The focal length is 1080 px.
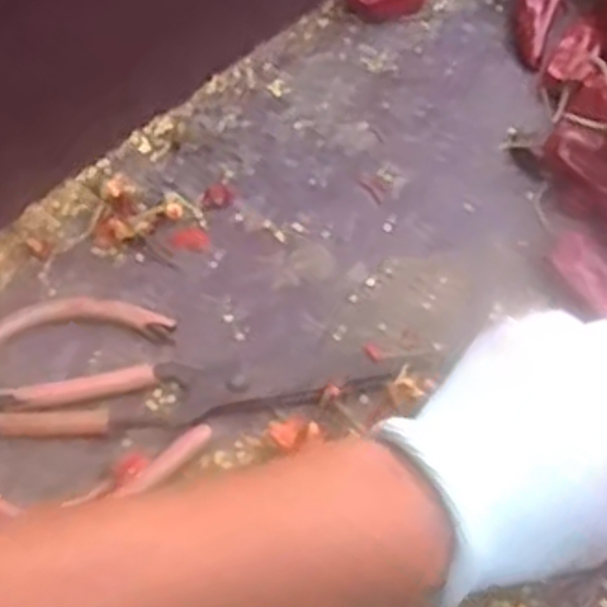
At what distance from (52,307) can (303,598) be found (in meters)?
0.211

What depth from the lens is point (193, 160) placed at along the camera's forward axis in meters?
0.558

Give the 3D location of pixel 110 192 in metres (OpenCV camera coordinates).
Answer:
(-0.093, -0.054, 0.534)

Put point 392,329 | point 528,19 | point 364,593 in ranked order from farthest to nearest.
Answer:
point 528,19 → point 392,329 → point 364,593

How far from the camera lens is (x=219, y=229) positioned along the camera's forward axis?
1.736 ft

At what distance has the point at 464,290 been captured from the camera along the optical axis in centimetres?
50.6

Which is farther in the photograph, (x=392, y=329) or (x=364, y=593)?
(x=392, y=329)

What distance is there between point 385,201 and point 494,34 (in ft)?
0.489

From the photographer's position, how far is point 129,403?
1.532 feet

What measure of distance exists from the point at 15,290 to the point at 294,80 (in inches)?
7.50

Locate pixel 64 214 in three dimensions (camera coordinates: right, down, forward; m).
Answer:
(-0.115, -0.043, 0.533)

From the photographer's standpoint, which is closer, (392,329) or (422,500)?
(422,500)

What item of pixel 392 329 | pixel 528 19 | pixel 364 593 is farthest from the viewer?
pixel 528 19

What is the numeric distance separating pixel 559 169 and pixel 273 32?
18.5 cm

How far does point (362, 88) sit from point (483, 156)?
0.081 metres

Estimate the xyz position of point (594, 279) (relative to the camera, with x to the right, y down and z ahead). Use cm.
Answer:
(13.3, -1.1, 48.9)

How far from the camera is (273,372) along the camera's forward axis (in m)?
0.470

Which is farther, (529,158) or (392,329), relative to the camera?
(529,158)

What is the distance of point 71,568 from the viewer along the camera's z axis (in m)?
0.309

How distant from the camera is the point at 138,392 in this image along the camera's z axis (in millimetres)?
470

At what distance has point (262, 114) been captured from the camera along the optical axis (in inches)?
22.68

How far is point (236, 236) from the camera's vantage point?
20.75 inches

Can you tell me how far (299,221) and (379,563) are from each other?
0.730 feet
